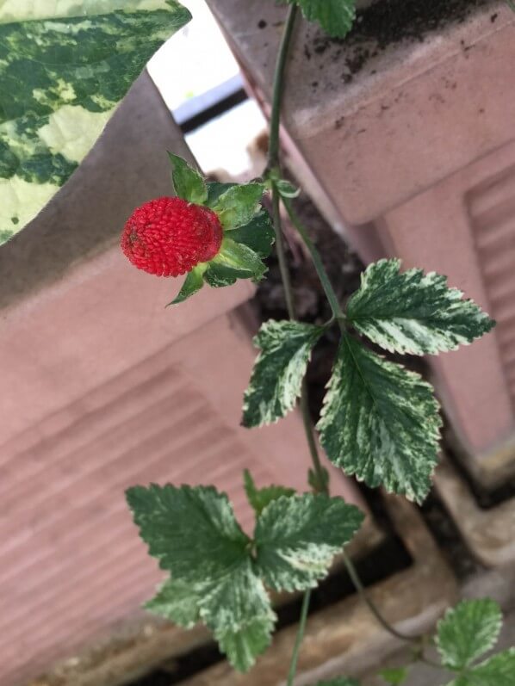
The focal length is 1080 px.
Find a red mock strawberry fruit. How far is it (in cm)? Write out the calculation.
Position in the image: (170, 236)
Opposite edges: (121, 243), (221, 230)
Span in pixels = √((221 − 121)² + (243 − 230)²) = 101 px
Physical span ≈ 1.6 cm
Depth = focal length × physical span ÷ span in pixels = 1080 × 1.6 ÷ 101 = 17.1 cm
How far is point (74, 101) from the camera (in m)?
0.183
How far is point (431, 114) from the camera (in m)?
0.207
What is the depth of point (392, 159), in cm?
21.2
